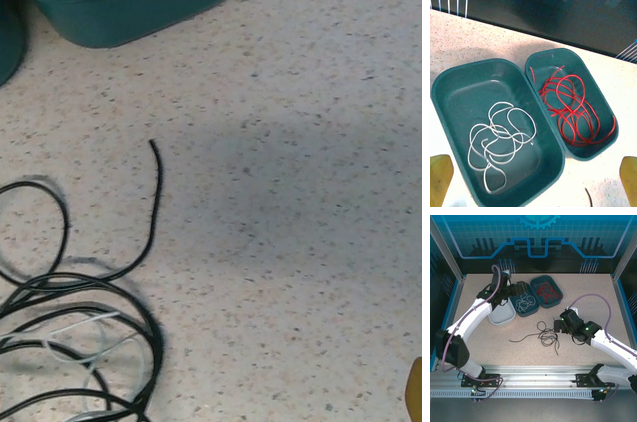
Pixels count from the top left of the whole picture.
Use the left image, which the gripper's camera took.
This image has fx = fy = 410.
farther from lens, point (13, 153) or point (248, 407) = point (13, 153)
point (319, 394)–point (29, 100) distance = 10.4 in
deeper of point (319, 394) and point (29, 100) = point (29, 100)
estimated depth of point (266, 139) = 10.5 in
